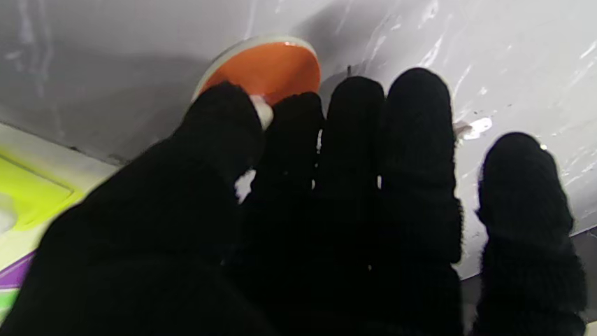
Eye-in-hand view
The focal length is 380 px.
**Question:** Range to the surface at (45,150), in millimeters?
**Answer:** 119

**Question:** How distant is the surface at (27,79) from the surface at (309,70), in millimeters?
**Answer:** 78

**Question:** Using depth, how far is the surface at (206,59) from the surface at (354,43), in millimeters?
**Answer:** 46

